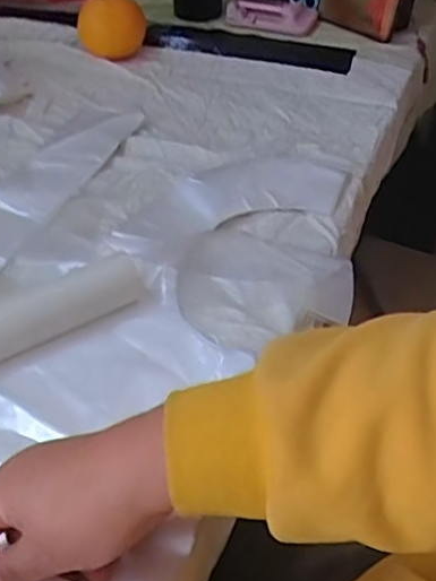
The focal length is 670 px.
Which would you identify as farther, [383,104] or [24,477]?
[383,104]

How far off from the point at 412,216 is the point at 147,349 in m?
0.909

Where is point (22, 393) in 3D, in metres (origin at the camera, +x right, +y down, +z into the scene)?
(-0.133, 0.071, 0.449)

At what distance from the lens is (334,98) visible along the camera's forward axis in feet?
2.343

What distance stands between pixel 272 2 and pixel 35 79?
0.305 m

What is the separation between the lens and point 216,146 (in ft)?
2.153

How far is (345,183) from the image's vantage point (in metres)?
0.605

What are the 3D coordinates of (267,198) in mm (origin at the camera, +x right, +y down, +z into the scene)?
(44, -78, 591)

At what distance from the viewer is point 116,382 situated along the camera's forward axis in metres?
0.459

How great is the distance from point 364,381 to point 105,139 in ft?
1.468

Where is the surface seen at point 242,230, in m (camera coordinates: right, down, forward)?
(0.021, -0.049, 0.562)

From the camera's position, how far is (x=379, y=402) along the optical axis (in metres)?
0.277

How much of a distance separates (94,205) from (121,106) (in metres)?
0.157

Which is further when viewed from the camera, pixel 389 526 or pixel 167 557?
pixel 167 557

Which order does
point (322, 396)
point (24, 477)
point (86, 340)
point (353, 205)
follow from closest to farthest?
point (322, 396), point (24, 477), point (86, 340), point (353, 205)

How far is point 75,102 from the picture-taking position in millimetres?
718

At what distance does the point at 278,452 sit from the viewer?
0.932 feet

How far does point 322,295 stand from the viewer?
520mm

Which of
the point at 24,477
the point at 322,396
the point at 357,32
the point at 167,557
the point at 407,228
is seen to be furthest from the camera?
the point at 407,228

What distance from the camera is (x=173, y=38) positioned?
800 mm

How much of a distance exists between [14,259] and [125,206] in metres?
0.109

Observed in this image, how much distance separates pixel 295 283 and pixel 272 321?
41 millimetres

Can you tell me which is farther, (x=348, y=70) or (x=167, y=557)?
(x=348, y=70)
